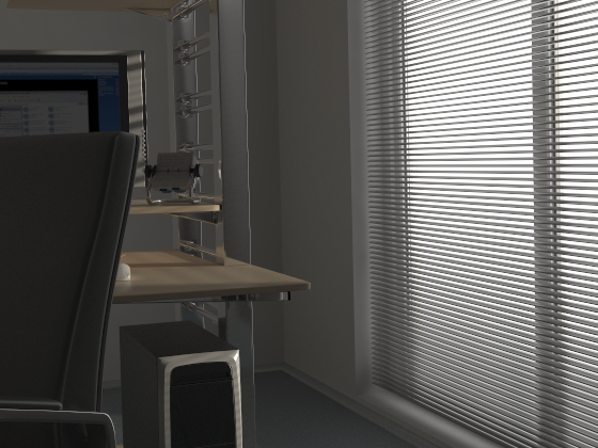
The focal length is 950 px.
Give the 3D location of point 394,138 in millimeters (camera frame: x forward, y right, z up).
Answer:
(3519, 354, 319)

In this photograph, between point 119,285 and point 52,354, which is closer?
point 52,354

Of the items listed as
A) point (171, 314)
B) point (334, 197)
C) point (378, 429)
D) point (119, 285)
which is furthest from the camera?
point (171, 314)

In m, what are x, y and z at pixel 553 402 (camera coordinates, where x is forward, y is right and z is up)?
(2.73, 0.72, -0.51)

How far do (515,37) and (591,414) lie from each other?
110 centimetres

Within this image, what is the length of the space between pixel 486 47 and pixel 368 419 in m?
1.46

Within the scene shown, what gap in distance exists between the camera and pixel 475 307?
3.06 meters

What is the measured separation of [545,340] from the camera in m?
2.72

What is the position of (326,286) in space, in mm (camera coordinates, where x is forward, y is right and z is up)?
(4017, 114, -264)

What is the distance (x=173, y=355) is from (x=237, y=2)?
909mm

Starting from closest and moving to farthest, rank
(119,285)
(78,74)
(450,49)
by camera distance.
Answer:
(119,285), (78,74), (450,49)

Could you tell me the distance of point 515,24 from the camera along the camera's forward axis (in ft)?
9.24

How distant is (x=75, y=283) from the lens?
1.20 meters

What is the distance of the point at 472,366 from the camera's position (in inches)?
123

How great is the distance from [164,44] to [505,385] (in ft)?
7.28

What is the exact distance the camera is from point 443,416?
129 inches

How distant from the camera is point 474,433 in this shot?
3.24 meters

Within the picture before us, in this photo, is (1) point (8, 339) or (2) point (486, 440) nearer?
(1) point (8, 339)

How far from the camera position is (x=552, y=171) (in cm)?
266

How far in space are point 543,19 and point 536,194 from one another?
0.53 meters

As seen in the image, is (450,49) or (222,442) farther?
(450,49)

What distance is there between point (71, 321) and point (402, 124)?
263 cm

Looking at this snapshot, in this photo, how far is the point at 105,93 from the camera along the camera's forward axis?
2.53 m
